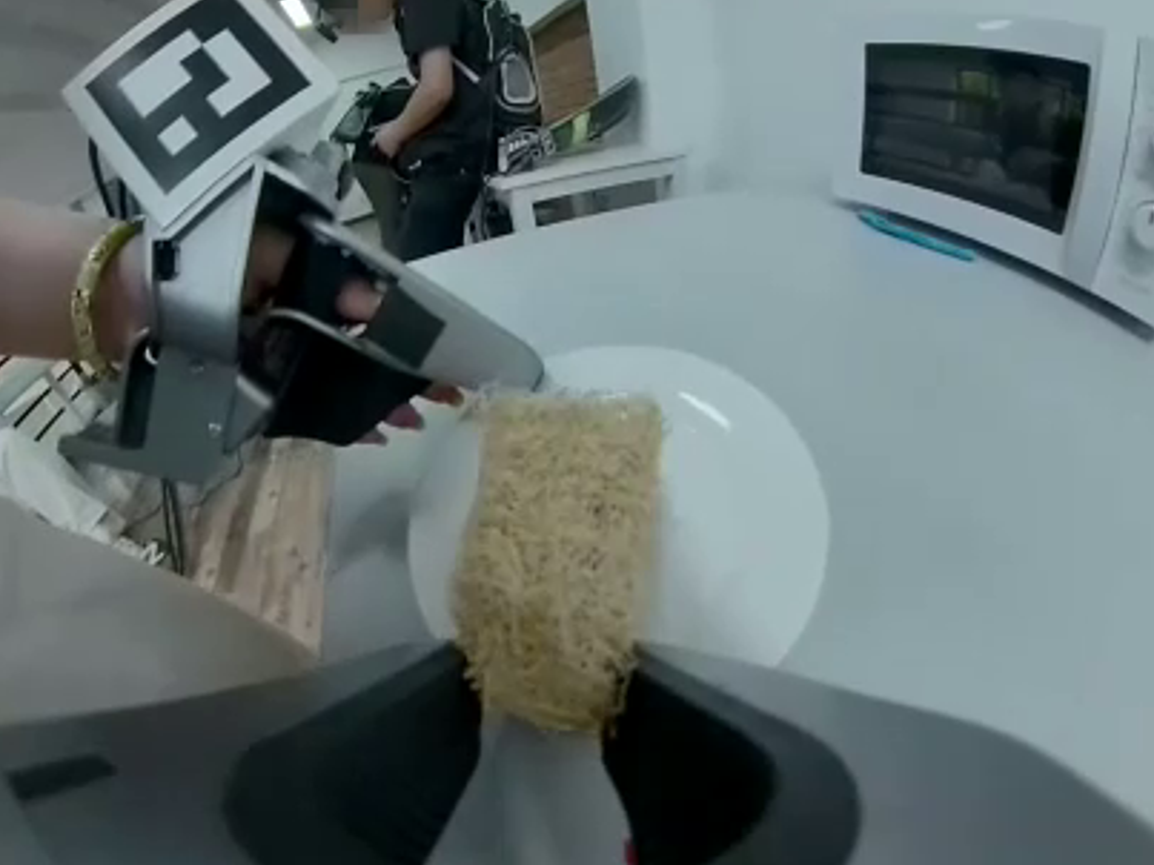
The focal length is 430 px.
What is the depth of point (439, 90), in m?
0.963
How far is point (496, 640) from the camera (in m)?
0.092
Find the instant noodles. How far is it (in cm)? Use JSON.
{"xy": [554, 531], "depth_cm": 9.7}
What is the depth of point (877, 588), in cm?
12.3
